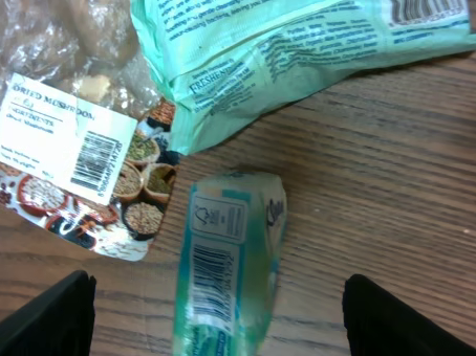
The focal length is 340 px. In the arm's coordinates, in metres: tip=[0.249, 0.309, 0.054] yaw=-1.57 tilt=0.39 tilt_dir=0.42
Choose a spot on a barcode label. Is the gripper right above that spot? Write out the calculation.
Barcode label: pixel (432, 1)
Spot straight below the gripper: (231, 279)
Gap right in the image: about 0.064 m
Gap up in the image: about 0.091 m
Image right, in the arm's axes = (cos(yaw), sin(yaw)) = (cos(-1.57), sin(-1.57)) = (0.001, -1.000)
Image up, in the arm's axes = (-sin(yaw), cos(yaw)) = (1.000, 0.001)
Move = gap right * image right + gap up * image up = 0.064 * (0.001, -1.000) + 0.091 * (1.000, 0.001) = (0.091, -0.064) m
New position = tip + move = (0.249, 0.309) + (0.091, -0.064) = (0.340, 0.245) m
Length of the move = sqrt(0.091^2 + (-0.064)^2) = 0.111 m
Lined up (within 0.02 m)? 0.111 >= 0.02, so no
